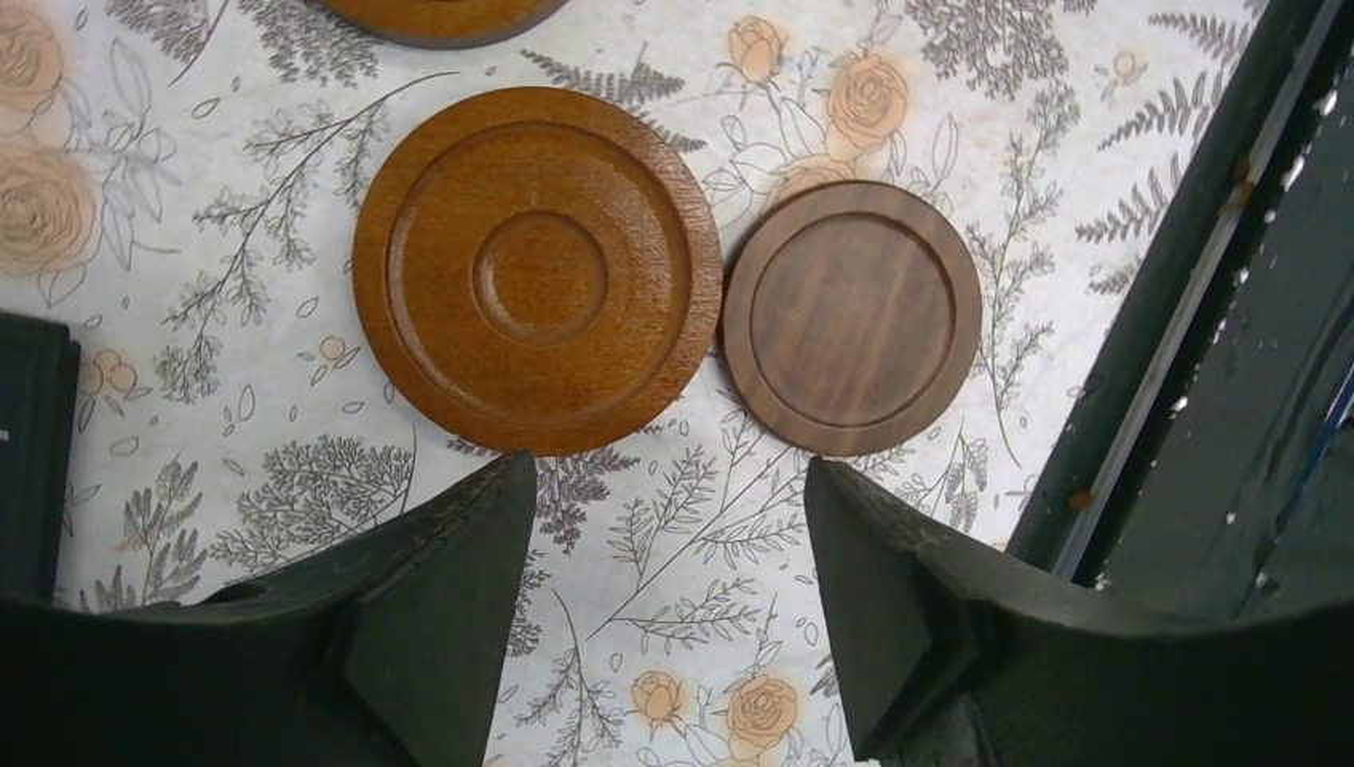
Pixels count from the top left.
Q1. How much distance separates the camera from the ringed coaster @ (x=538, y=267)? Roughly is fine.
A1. 21cm.

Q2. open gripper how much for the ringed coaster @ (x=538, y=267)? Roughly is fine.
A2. 11cm.

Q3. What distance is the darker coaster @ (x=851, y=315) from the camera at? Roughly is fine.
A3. 23cm.

